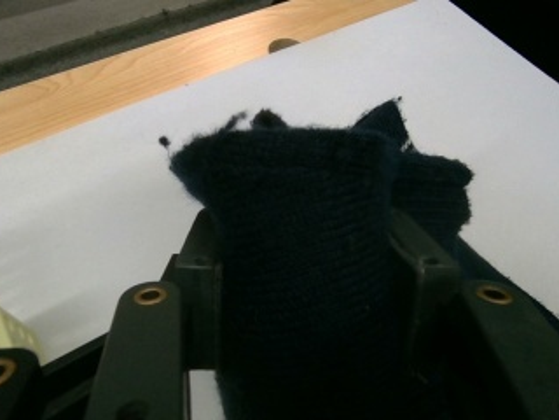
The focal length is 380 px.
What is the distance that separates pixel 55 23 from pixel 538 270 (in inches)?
59.60

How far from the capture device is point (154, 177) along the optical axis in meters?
0.319

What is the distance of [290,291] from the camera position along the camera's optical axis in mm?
77

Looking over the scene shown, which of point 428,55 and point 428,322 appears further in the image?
point 428,55

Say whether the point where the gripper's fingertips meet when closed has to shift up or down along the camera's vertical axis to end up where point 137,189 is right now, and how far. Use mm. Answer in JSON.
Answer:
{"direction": "up", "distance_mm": 24}

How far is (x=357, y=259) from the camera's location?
7.9cm

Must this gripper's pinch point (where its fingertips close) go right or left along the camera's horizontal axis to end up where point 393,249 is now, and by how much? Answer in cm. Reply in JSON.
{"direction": "right", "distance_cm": 2.0}

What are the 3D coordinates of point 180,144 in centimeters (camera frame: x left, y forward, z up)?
(9.0, 34.0, 5.9)

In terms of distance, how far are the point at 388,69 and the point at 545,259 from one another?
0.250 meters

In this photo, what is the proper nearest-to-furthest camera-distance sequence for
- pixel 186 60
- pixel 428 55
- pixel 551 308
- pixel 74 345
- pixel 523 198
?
pixel 74 345 → pixel 551 308 → pixel 523 198 → pixel 186 60 → pixel 428 55

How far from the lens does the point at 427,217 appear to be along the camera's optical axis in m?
0.112

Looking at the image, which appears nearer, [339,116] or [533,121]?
[339,116]

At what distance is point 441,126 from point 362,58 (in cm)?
11.9

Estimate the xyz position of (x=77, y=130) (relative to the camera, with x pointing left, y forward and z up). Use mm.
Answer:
(181, 330, 71)

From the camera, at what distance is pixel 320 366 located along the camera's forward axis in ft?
0.253

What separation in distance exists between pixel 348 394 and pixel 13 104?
41.6 centimetres

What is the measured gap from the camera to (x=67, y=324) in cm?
25.1

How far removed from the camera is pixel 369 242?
81 mm

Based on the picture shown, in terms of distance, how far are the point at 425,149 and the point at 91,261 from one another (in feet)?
1.047

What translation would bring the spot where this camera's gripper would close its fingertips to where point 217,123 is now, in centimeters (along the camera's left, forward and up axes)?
(6.3, 24.5, 9.0)

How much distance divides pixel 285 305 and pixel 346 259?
1.6cm

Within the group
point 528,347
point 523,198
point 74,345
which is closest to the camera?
point 528,347

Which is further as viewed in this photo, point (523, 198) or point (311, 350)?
point (523, 198)

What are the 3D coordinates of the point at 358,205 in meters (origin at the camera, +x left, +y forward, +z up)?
(-0.017, 0.082, 0.001)

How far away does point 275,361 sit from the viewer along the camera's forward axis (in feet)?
0.255

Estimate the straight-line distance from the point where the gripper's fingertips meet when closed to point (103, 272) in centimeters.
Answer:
21.1

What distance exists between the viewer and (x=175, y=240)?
294 millimetres
